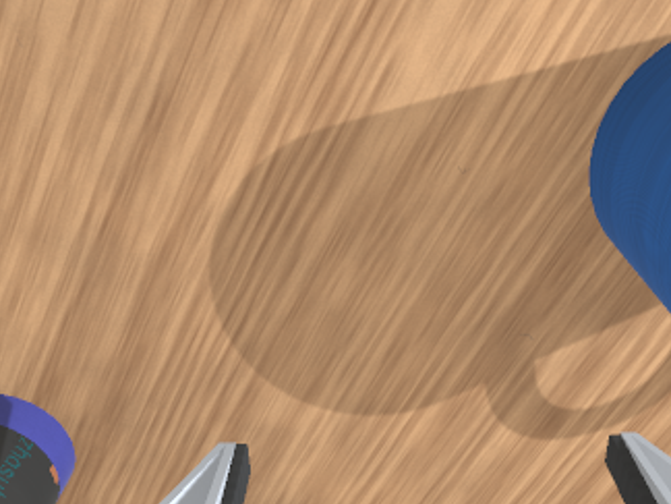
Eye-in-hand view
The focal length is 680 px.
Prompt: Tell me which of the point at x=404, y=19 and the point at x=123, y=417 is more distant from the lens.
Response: point at x=123, y=417

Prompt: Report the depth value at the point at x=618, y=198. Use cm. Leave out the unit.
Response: 18.4

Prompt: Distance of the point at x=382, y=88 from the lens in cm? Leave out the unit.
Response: 20.2

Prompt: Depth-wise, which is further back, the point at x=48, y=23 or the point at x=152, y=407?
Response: point at x=152, y=407

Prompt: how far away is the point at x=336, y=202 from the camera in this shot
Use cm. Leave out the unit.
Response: 21.8

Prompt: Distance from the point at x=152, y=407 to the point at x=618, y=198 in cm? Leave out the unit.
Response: 17.8

